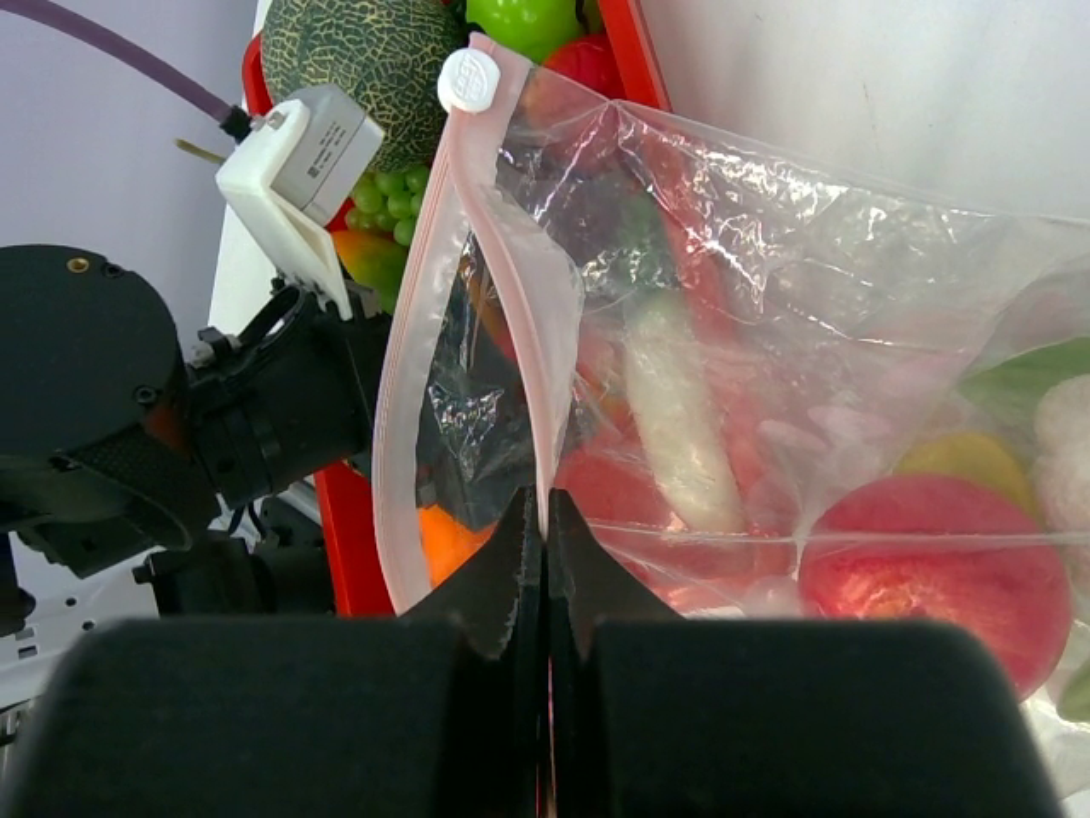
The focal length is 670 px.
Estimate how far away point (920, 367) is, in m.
0.299
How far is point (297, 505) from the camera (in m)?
0.578
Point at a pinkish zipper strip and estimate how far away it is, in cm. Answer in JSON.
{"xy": [513, 256], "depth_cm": 15.3}
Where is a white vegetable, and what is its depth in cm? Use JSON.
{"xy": [682, 418], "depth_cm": 32.6}
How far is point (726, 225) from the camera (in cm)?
32.2
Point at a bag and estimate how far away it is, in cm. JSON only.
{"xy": [818, 326], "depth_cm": 32.0}
